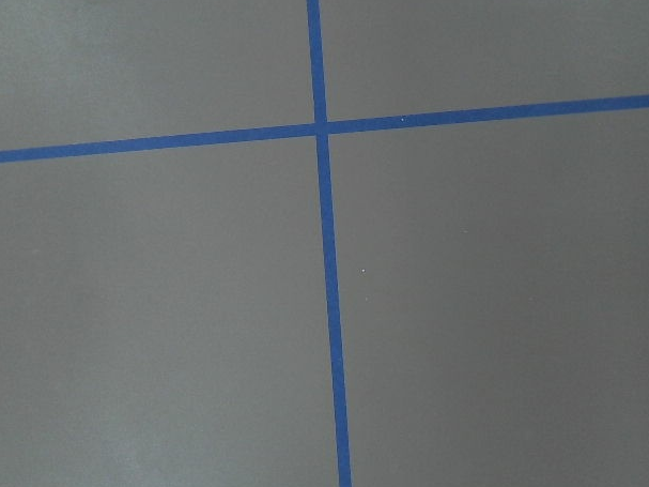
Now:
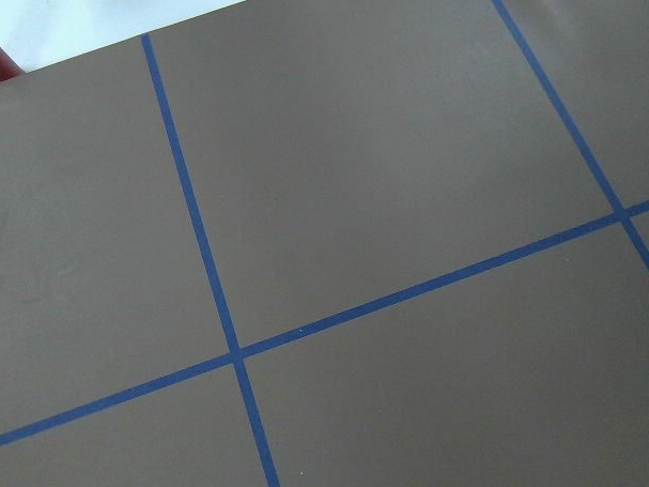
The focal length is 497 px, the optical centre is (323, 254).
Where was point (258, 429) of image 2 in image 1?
[327, 214]
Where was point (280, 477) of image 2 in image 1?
[339, 268]
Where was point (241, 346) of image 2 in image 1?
[329, 120]
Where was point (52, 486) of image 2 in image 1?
[102, 212]
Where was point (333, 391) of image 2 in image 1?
[419, 196]
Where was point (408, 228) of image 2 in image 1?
[569, 29]
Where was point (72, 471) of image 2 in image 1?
[123, 203]
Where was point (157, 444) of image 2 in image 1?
[217, 200]
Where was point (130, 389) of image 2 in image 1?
[198, 134]
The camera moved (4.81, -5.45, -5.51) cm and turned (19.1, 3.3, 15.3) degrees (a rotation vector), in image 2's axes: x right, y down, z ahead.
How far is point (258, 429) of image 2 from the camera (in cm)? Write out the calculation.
Same point in image 1: (327, 214)
Lens distortion: small
With the camera's turn undone = (327, 214) rotated by (-19.1, -3.3, -15.3) degrees = (310, 385)
Shift in x = 310 − 258 = 52 px
Pixels from centre = 310 − 323 = -13 px
Depth = (focal length × move right − pixels from centre × move ahead) ÷ shift = (497 × 4.81 − (-13) × (-5.51)) ÷ 52 = (2390.57 − 71.63) ÷ 52 = 2318.94 ÷ 52 = 44.6 cm
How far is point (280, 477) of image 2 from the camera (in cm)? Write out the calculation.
Same point in image 1: (339, 268)
Lens distortion: small
With the camera's turn undone = (339, 268) rotated by (-19.1, -3.3, -15.3) degrees = (337, 439)
Shift in x = 337 − 280 = 57 px
Pixels from centre = 337 − 323 = 14 px
Depth = (focal length × move right − pixels from centre × move ahead) ÷ shift = (497 × 4.81 − 14 × (-5.51)) ÷ 57 = (2390.57 − (-77.14)) ÷ 57 = 2467.71 ÷ 57 = 43.3 cm
